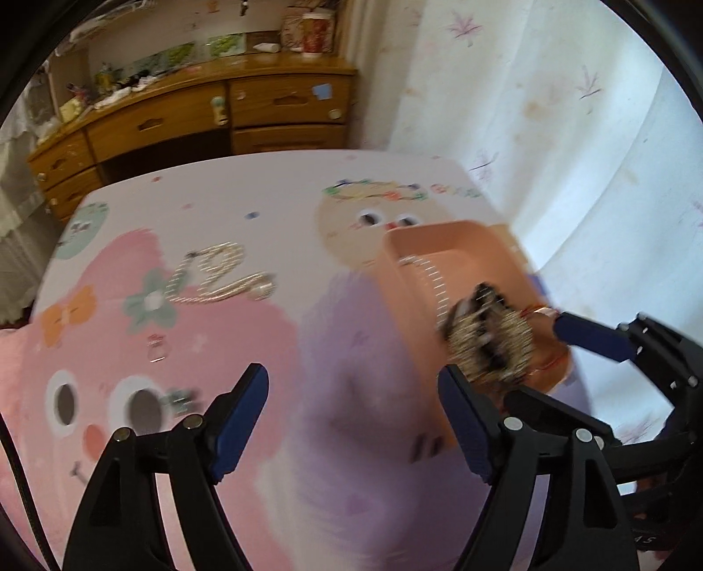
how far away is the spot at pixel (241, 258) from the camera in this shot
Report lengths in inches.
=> 9.4 in
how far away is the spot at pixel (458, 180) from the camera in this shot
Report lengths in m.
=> 0.373 m
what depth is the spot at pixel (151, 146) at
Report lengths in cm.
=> 54.7 cm
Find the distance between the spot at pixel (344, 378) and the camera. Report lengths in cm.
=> 19.5 cm
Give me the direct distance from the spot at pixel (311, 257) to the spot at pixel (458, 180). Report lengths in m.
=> 0.280 m
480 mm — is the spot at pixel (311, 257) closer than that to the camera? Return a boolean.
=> true
